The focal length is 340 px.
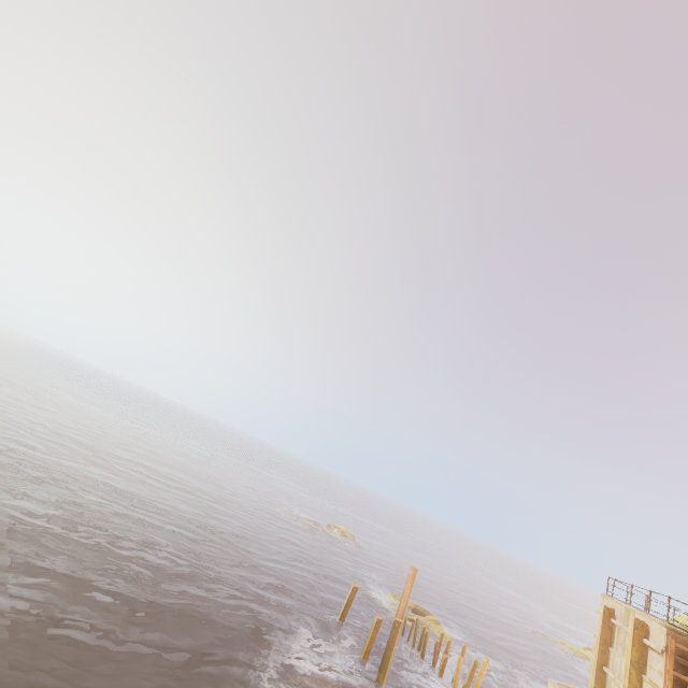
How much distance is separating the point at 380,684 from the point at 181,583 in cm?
1195

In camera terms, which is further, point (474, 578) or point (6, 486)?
point (474, 578)

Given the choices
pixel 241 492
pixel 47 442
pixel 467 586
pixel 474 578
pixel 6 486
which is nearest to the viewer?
pixel 6 486

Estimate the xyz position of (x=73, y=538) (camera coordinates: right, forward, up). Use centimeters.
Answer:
(-1539, 1958, -1104)

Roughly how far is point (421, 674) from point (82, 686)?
20029mm

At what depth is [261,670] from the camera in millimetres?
15102

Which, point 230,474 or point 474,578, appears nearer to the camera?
point 230,474

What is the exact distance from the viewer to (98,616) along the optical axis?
14352mm

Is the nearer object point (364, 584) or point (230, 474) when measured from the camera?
point (364, 584)

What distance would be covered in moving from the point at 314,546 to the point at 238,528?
11.6 meters

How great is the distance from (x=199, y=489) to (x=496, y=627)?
41411 millimetres

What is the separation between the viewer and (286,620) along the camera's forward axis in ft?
69.1

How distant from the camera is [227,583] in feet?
73.8

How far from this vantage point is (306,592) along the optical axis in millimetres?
26844

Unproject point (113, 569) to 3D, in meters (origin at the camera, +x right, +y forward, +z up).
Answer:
(-12.24, 18.27, -11.96)

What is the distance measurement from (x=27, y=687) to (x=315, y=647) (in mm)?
13998

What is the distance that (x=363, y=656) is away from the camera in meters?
18.5

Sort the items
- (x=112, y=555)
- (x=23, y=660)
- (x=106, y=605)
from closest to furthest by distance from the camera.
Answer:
(x=23, y=660), (x=106, y=605), (x=112, y=555)

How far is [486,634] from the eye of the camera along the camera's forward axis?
3769 cm

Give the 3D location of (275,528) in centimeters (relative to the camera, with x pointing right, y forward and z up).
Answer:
(-851, 4288, -2298)

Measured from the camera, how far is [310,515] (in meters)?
64.6

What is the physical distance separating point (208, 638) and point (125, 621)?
12.5ft

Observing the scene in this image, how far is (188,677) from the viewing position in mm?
13266
